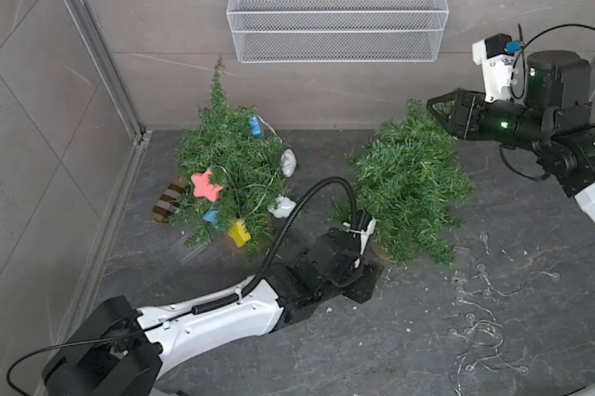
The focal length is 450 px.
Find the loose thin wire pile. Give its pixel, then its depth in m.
(482, 336), 0.873 m
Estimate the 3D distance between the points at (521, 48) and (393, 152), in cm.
24.1
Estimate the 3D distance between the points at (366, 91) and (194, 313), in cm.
80.2
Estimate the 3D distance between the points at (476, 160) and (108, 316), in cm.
95.6
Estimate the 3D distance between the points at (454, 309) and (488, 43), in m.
0.545
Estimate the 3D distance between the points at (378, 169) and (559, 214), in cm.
56.3
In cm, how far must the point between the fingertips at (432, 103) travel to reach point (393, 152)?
9.9
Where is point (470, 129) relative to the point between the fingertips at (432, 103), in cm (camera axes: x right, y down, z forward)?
3.2, 4.8, -9.0
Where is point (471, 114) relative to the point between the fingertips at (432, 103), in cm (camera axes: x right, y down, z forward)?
3.1, 2.9, -9.8
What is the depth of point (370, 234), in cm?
76.5
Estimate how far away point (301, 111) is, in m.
1.201
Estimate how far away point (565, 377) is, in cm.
82.9
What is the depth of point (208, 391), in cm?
81.3
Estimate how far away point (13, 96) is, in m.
0.797
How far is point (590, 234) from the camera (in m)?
1.030
